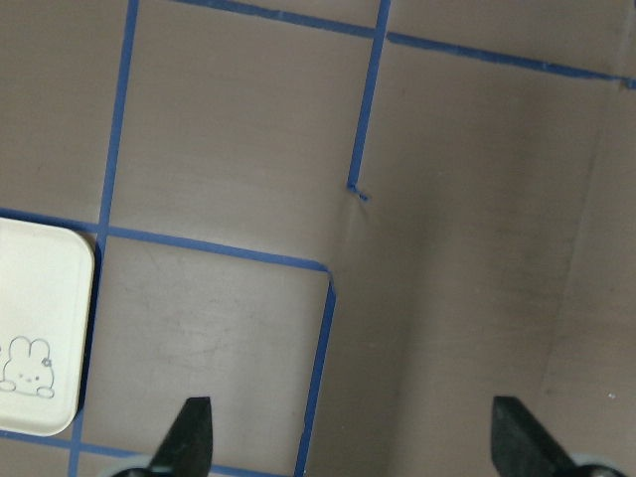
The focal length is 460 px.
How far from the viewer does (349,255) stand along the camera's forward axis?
1.550ft

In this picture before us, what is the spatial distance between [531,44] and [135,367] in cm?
51.8

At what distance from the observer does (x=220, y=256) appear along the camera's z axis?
47.1 cm

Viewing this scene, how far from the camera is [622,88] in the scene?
460 mm

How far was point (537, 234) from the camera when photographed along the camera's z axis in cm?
47.3

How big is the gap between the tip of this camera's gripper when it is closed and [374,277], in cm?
31.8

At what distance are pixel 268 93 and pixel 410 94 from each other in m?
0.141

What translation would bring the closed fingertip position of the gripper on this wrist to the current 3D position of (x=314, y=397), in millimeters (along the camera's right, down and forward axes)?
(-19, 108, 327)

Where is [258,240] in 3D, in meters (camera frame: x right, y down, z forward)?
(-0.063, 0.000, 0.470)

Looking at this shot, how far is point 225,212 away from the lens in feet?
1.530

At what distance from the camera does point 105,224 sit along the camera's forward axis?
1.529 feet

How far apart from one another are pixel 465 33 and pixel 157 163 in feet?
1.086

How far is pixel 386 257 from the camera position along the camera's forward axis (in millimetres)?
473

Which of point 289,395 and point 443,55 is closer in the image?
point 443,55

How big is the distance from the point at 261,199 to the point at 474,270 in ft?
0.755

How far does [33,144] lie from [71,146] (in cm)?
3.8

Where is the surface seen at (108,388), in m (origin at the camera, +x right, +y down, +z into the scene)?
(-0.222, 0.155, 0.484)

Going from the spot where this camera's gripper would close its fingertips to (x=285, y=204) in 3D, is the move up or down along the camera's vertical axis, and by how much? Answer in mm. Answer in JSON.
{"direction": "up", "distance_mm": 94}

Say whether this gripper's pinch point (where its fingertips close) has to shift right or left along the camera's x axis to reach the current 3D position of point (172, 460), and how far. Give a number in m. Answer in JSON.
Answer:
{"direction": "left", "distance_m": 0.048}

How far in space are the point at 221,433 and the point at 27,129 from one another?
1.206ft

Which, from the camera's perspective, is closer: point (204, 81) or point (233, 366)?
point (204, 81)

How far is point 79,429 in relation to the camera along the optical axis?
48.8 centimetres

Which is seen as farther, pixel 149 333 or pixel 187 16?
pixel 149 333

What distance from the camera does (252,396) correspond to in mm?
486

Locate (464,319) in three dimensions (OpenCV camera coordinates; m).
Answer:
(0.150, 0.082, 0.480)
